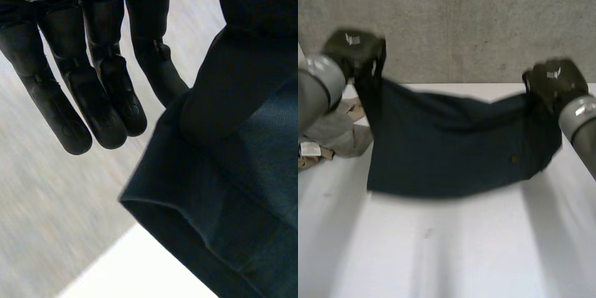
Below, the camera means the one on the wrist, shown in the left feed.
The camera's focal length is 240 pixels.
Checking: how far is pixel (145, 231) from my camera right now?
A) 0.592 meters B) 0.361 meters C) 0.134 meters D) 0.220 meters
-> A
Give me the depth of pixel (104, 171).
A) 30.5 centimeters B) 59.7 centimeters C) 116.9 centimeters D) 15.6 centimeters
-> B
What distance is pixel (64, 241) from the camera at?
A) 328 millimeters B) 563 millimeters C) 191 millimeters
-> B
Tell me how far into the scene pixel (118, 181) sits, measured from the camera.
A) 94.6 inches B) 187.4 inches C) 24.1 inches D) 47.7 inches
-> C
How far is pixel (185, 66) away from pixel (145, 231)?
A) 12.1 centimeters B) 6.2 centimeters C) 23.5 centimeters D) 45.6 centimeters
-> D
